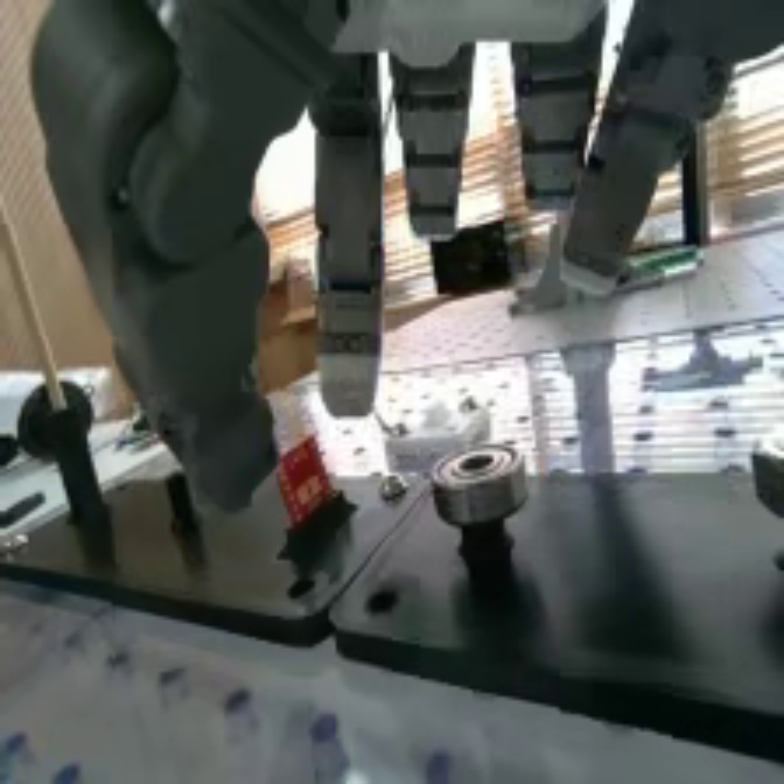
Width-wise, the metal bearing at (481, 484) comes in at 2.2 centimeters.
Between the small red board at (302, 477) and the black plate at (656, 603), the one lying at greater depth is the small red board.
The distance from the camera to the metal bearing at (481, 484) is 11.2 centimeters.
